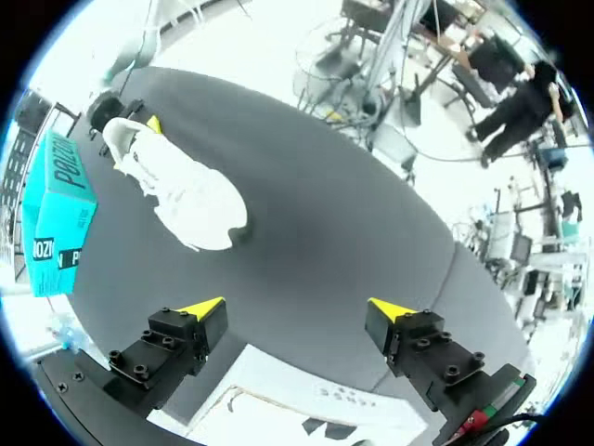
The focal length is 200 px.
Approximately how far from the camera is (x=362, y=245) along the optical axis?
0.922 ft

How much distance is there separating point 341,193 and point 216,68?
171.7 cm

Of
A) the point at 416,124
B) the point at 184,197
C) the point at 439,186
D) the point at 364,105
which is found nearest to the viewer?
the point at 184,197

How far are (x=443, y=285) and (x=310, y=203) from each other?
0.964 feet

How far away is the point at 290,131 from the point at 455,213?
145.1cm

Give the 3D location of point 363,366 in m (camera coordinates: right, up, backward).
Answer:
(0.112, -0.236, -0.260)

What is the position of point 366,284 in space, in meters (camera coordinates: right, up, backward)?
(0.103, -0.086, -0.275)

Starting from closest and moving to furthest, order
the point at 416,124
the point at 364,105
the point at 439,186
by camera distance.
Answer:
the point at 416,124, the point at 364,105, the point at 439,186

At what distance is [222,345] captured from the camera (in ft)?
0.82

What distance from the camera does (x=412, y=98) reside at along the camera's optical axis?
0.77 metres

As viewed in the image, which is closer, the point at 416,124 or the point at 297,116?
the point at 297,116

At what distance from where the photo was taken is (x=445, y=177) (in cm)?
114.0

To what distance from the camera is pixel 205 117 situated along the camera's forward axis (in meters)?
0.29

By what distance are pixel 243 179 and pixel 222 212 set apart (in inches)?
3.31

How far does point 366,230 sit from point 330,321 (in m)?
0.14

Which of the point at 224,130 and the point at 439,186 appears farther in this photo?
the point at 439,186

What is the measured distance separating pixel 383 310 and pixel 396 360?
2.8cm

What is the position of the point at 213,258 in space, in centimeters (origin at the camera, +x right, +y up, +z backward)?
(-12.4, -4.5, -26.5)

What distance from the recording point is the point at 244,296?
26.2cm

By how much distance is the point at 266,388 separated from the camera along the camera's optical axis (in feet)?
0.57

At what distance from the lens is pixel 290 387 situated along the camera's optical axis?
0.632 ft

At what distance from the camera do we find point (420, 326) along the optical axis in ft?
0.20

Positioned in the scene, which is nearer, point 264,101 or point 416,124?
point 264,101
